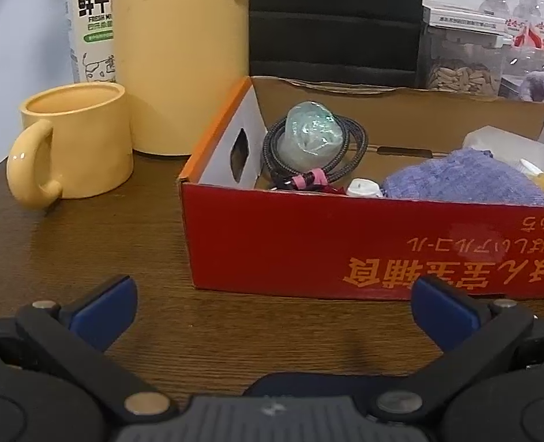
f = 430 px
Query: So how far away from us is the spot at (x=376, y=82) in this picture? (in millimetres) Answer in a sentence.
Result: It's 509 mm away.
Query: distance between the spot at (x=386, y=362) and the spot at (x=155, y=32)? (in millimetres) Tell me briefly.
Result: Around 318 mm, point to point.
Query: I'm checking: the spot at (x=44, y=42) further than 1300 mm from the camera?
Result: no
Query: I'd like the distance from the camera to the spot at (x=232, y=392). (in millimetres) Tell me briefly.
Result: About 189 mm.
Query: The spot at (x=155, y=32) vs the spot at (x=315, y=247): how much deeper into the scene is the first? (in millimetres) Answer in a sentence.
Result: The spot at (x=155, y=32) sits 123 mm further back.
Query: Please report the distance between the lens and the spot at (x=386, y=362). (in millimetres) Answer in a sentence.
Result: The depth is 203 mm.
